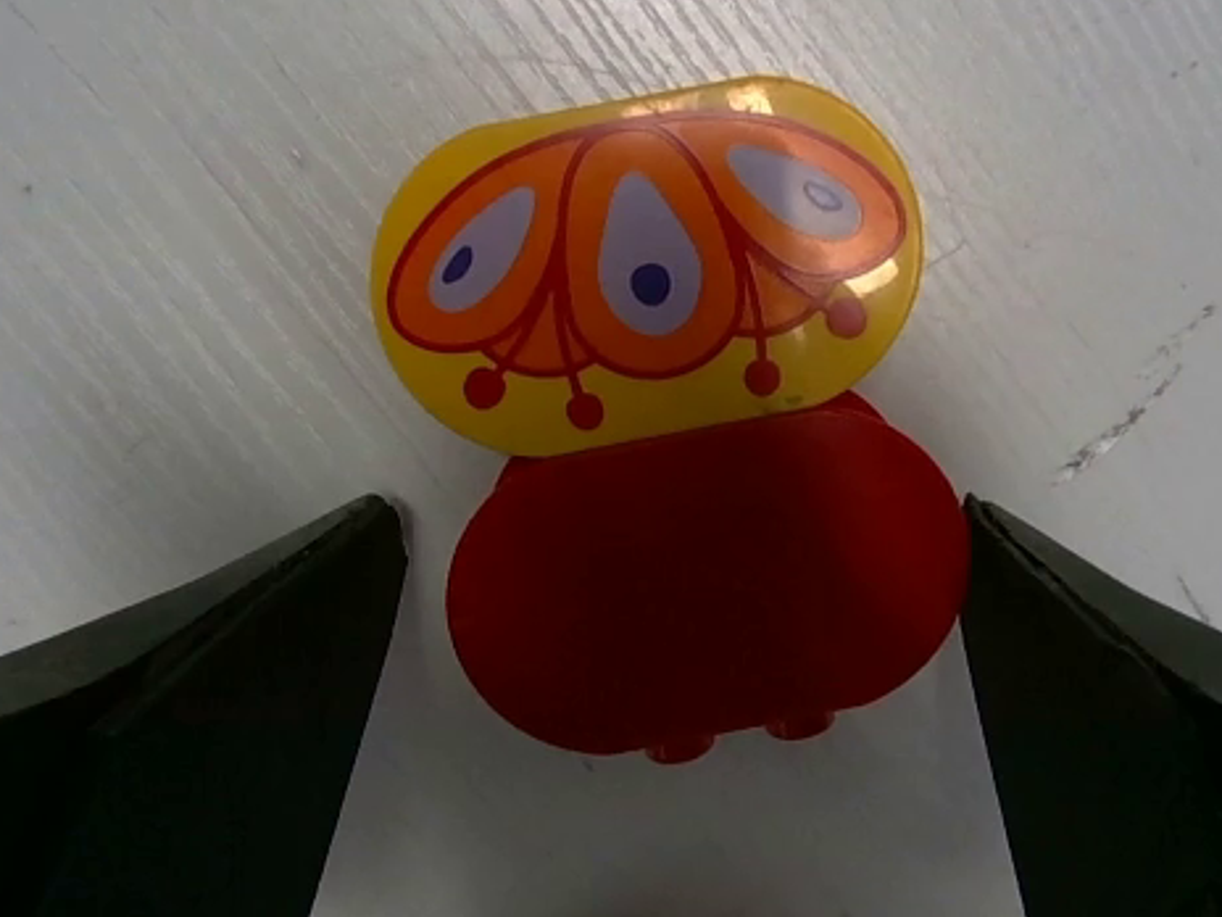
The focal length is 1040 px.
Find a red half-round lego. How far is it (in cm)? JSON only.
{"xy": [670, 591], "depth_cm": 12.3}
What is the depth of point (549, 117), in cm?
11.5
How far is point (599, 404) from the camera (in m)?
0.12
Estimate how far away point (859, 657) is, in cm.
12.7
